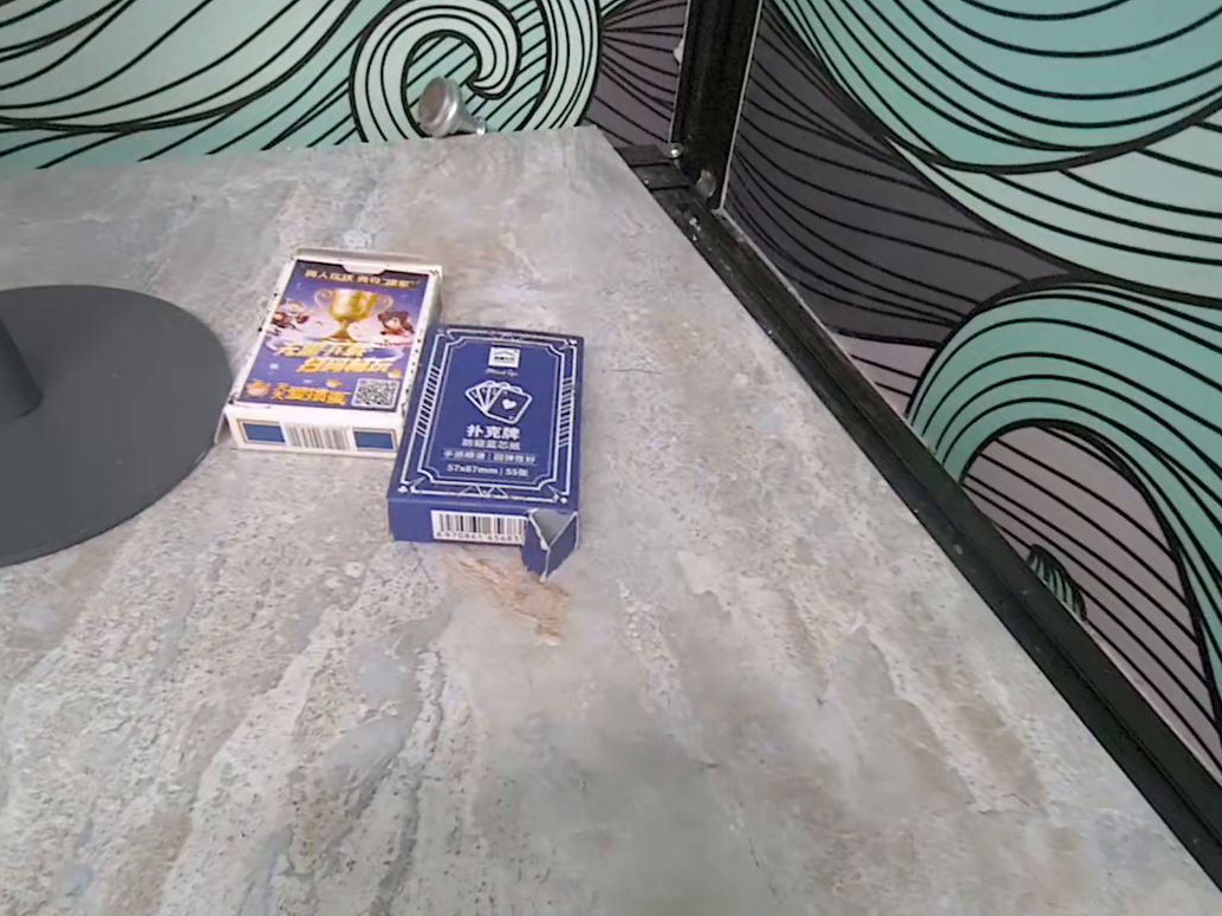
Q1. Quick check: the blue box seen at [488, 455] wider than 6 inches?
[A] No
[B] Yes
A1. A

